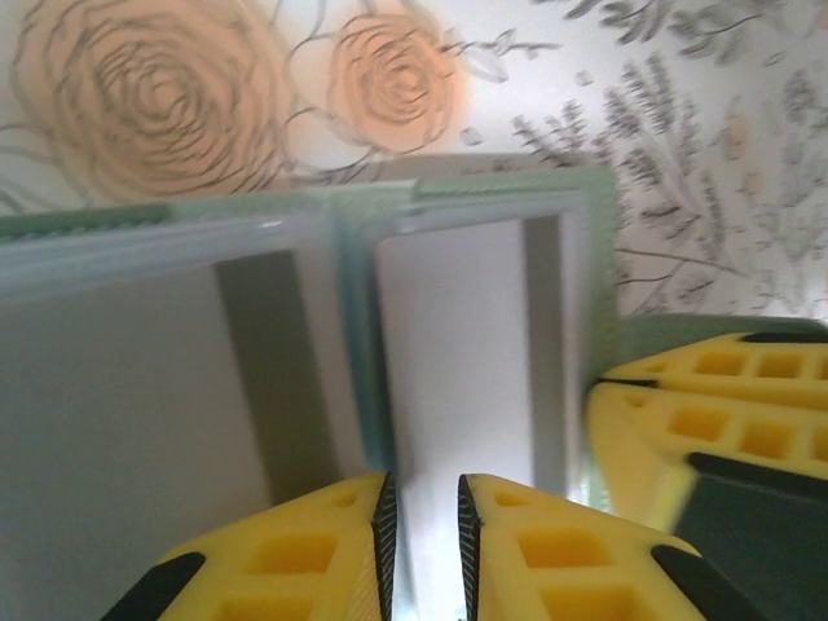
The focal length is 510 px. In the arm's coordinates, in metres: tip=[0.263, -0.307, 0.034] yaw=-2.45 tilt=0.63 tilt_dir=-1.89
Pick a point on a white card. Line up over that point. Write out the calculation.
White card: at (453, 362)
Where the gripper would land: (403, 476)
Offset right in the image ≈ 0.013 m
Offset up in the image ≈ 0.022 m
Image right, in the arm's axes = (cos(yaw), sin(yaw)) = (cos(-2.45), sin(-2.45)) = (-0.770, -0.638)
Image up, in the arm's axes = (-sin(yaw), cos(yaw)) = (0.638, -0.770)
Move = offset right × image right + offset up × image up = 0.013 × (-0.770, -0.638) + 0.022 × (0.638, -0.770) = (0.004, -0.025) m
Target = tip + move = (0.263, -0.307) + (0.004, -0.025) = (0.267, -0.332) m
Distance to move = √(0.004² + (-0.025)²) = 0.025 m
Lined up before the move (within 0.02 m)? 0.025 ≥ 0.02, so no
